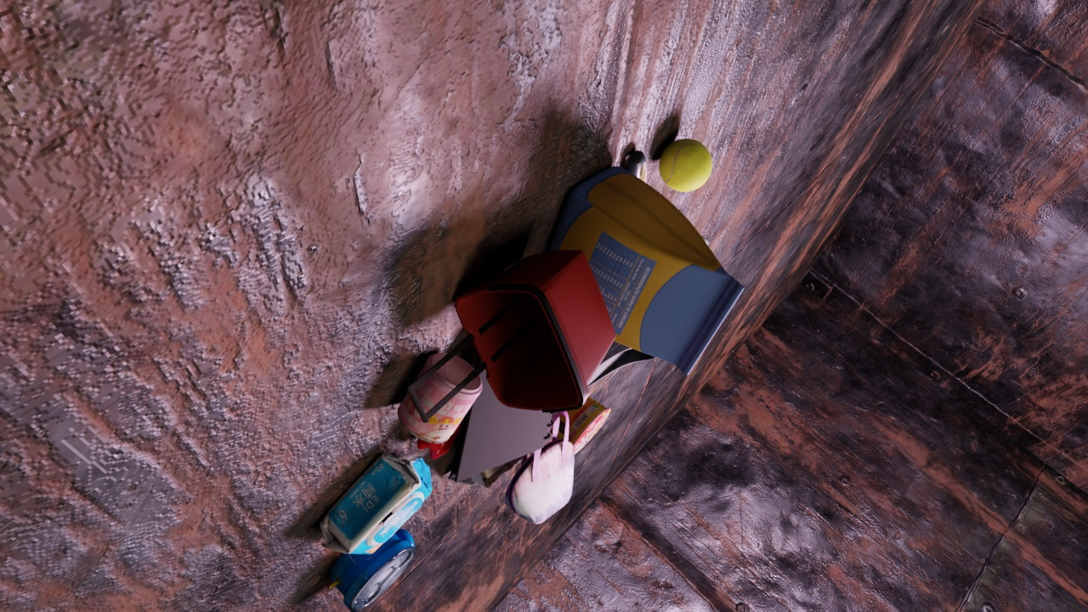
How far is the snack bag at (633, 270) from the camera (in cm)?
87.4
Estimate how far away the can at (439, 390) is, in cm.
84.0
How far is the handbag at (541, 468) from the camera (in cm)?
112.4
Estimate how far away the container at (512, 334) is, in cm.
78.3
